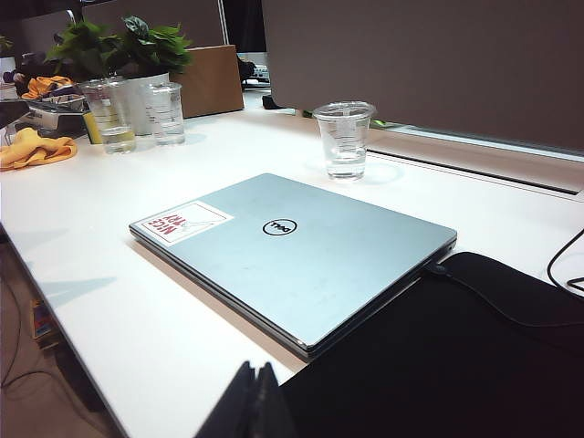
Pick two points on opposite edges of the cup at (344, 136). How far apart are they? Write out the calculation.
Physical span ≈ 12.0 cm
Edge pixels: (344, 101), (344, 179)
Apparent span = 179 - 101 = 78 px
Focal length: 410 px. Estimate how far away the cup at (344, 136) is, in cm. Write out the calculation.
Distance = focal length × physical span / apparent span = 410 × 12.0 / 78 = 63.1 cm
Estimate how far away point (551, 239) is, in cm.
44.9
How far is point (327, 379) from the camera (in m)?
0.294
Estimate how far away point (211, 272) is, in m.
0.407
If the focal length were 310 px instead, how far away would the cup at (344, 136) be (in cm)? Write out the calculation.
Distance = focal length × physical span / apparent span = 310 × 12.0 / 78 = 47.7 cm
